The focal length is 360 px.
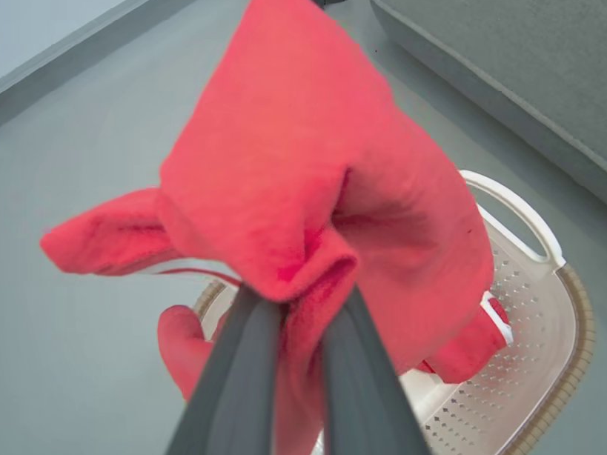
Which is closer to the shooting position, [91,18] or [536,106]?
[536,106]

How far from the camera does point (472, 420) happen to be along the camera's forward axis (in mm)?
322

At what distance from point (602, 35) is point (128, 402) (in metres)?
0.597

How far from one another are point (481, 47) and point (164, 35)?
0.536 meters

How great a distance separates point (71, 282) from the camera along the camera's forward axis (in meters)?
0.482

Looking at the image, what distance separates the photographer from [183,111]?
22.26 inches

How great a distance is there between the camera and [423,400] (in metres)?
0.392

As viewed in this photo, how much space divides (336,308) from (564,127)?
1.348 ft

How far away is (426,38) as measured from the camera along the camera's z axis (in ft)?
1.434

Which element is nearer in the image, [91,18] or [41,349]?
[41,349]

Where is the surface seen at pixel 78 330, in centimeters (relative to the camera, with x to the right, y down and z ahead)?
(-29.1, 13.4, 46.1)

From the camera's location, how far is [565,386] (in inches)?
10.30

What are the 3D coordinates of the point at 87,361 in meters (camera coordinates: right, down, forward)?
(-0.271, 0.168, 0.447)

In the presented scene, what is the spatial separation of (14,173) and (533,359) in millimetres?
729

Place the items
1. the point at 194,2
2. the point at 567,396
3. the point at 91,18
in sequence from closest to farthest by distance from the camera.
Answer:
the point at 567,396 → the point at 91,18 → the point at 194,2

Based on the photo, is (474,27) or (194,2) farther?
(194,2)

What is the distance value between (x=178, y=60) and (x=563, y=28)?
55.0 cm

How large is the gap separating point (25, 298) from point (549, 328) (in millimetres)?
612

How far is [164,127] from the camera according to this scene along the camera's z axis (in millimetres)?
557

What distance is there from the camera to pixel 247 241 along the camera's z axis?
74 mm

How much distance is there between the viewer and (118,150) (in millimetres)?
548

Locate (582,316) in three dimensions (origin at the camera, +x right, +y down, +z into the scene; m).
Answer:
(0.211, 0.068, 0.279)

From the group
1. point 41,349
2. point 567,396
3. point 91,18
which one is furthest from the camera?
point 91,18
